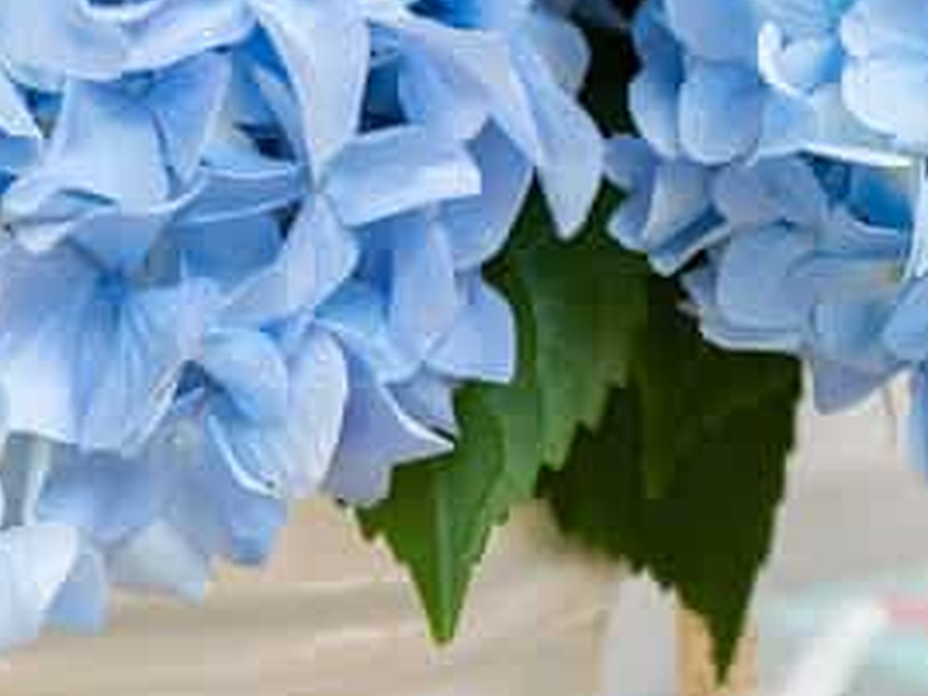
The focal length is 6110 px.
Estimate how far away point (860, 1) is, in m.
0.64
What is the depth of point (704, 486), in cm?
72.0
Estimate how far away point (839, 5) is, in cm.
64.7
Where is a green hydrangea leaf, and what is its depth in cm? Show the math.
Pixel: (521, 410)
Opposite edges: (420, 604), (611, 237)
Apparent size = √((611 − 420)² + (604 − 237)²) = 414 px
Physical size ≈ 4.6 cm
Distance = focal length × physical size / apparent size = 6110 × 4.6 / 414 = 67.9 cm
